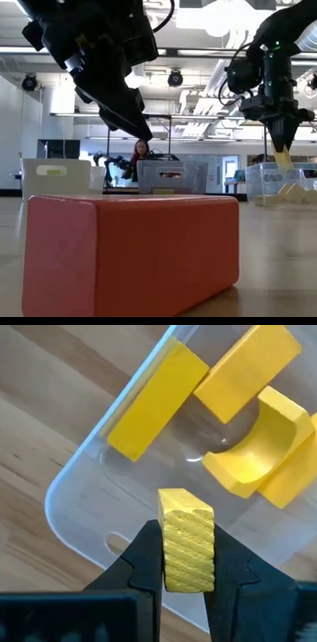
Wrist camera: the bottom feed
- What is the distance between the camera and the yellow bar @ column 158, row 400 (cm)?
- 17.3 cm from the camera.
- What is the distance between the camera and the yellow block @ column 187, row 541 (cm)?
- 8.2 cm from the camera.
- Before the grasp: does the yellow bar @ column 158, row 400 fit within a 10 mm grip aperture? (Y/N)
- N
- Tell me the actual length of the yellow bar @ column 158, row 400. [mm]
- Approximately 74 mm.
